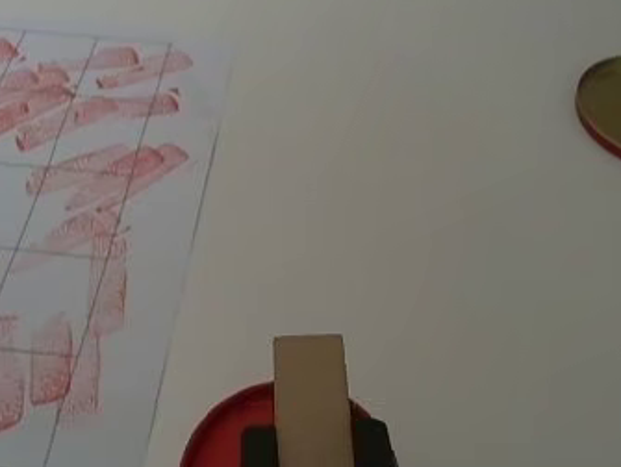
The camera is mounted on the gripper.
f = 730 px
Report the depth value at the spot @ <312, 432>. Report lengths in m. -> Approximately 0.164 m
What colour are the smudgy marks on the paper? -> The marks on the paper are a faded red.
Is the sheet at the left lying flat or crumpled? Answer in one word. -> Flat
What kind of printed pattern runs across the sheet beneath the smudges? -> A grid of thin lines
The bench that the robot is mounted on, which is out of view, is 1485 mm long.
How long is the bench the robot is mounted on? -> 1485 mm
